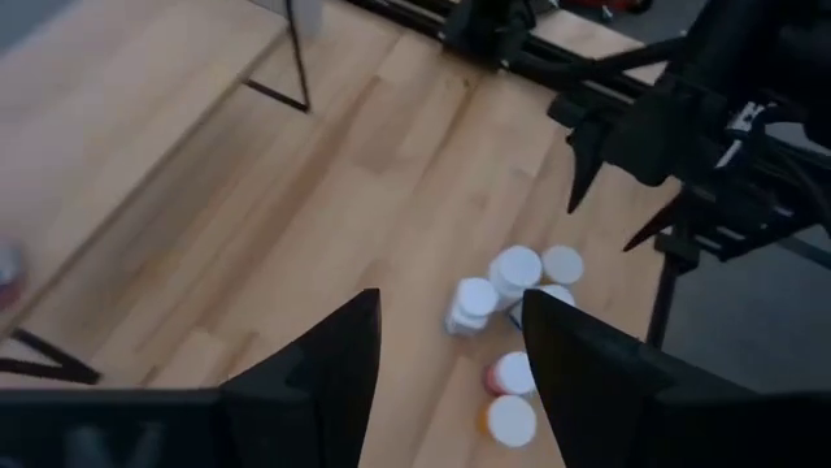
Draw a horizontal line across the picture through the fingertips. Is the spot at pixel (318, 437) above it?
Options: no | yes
no
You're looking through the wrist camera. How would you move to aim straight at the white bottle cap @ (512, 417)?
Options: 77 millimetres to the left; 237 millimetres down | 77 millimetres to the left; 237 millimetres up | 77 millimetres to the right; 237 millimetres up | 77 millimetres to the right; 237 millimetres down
77 millimetres to the right; 237 millimetres down
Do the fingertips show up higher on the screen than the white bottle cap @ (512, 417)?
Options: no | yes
yes
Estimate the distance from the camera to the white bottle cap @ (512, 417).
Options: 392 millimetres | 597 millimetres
392 millimetres
